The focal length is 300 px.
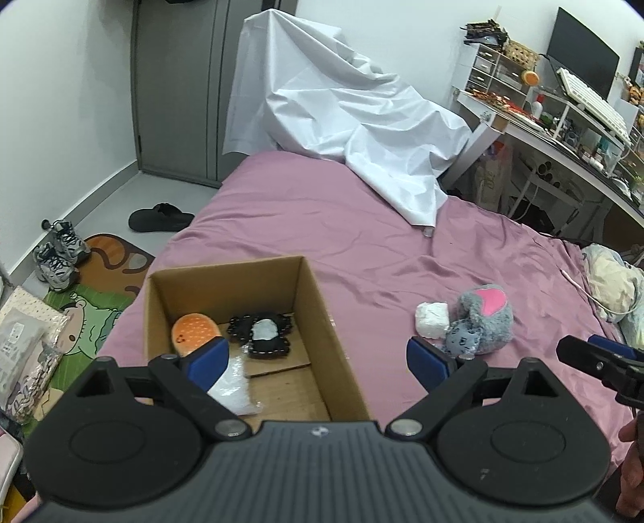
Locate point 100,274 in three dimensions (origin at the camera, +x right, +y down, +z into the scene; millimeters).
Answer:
(-772, 22, 854)

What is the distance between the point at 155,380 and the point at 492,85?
1.049 m

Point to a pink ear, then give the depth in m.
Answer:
(492, 301), 0.316 m

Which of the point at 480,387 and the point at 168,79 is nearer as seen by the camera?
the point at 480,387

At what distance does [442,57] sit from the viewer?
778mm

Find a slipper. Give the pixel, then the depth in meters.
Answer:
(162, 218), 1.039 meters

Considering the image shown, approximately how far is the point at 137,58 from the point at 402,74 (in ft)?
3.856

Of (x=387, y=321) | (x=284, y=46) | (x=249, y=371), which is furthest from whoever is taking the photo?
(x=284, y=46)

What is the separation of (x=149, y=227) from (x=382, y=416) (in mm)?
1107

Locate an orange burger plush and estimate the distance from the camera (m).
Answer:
(192, 332), 0.274 m

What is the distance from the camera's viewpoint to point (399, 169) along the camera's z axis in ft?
2.274

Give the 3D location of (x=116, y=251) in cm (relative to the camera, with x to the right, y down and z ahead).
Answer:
(-76.3, -6.5, 94.8)

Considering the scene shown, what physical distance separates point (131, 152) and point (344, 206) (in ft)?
4.406

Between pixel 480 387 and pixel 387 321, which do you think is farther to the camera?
pixel 387 321

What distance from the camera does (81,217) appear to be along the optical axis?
1015mm

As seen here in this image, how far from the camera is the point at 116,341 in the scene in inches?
10.87

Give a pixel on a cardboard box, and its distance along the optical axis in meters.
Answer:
(323, 305), 0.255 meters

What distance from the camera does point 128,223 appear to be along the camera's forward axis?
40.30 inches

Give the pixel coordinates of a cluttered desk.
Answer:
[563,120]

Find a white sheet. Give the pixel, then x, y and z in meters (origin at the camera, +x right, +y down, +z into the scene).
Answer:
[345, 120], at (0.068, -0.376, 0.696)

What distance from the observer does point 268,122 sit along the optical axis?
63.7 cm

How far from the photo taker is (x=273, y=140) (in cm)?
69.2

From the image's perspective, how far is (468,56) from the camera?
2.261ft
